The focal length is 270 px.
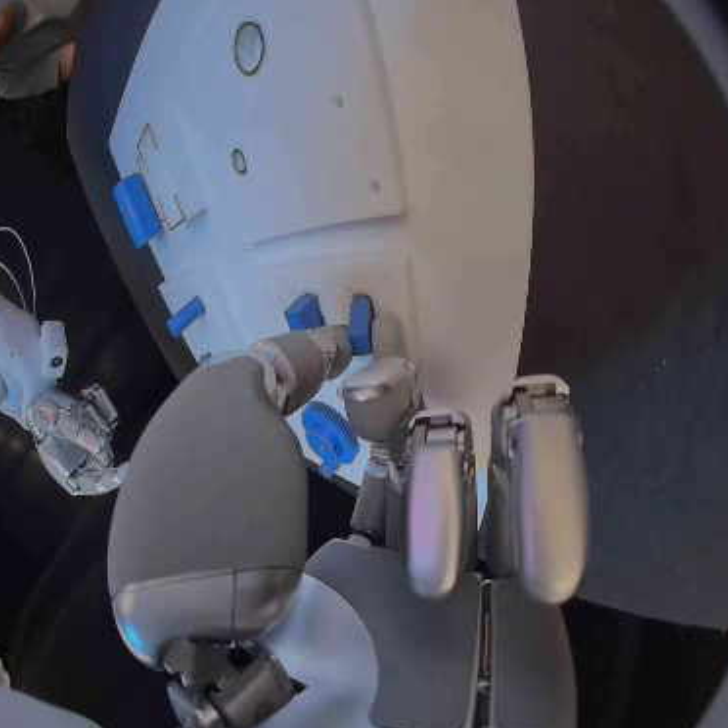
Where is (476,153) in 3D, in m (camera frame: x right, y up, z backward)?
(0.044, 0.065, -0.087)

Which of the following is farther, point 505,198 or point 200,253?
point 200,253

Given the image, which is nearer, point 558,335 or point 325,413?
point 558,335

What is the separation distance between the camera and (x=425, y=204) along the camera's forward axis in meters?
0.107

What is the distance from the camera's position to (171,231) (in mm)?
209

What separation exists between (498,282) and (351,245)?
7.2 cm

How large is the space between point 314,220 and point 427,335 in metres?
0.076

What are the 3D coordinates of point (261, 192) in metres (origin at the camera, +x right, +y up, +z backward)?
(-0.056, 0.079, -0.133)

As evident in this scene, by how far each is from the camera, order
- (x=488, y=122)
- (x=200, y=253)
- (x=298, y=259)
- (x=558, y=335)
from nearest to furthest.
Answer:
(x=488, y=122), (x=558, y=335), (x=298, y=259), (x=200, y=253)

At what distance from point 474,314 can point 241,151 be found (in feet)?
0.470

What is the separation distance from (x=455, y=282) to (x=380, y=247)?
0.124ft

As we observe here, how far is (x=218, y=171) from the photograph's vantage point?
145mm

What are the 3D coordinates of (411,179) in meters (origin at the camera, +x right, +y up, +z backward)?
(0.021, 0.063, -0.103)

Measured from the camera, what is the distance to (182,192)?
0.152 m

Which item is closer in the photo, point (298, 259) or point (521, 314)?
point (521, 314)

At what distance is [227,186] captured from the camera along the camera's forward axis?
143mm

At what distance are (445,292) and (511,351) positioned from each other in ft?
0.134

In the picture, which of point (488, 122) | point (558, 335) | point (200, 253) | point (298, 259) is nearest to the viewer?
point (488, 122)

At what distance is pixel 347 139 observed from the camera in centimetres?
10.0

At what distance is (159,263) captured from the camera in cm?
26.2

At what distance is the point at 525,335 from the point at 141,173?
0.322 metres

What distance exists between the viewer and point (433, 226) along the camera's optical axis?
110 millimetres

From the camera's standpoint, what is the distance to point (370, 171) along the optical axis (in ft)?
0.340
